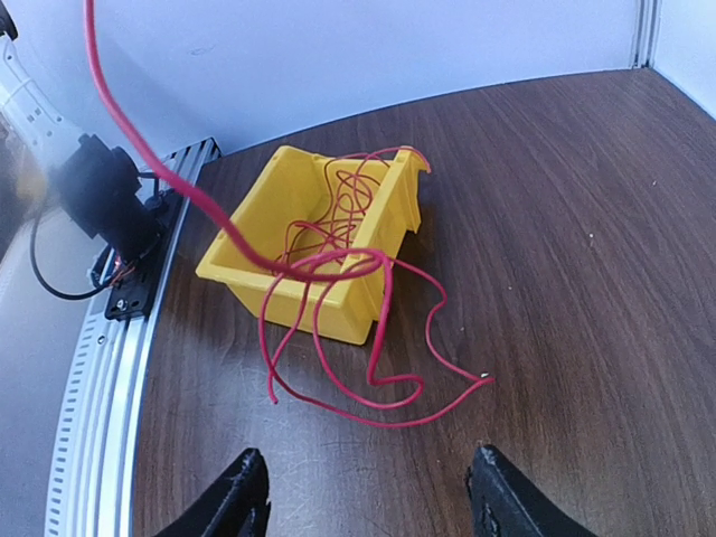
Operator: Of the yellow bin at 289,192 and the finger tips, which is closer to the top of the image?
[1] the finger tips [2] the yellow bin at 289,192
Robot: 2
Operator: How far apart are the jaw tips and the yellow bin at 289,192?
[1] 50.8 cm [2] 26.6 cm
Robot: 2
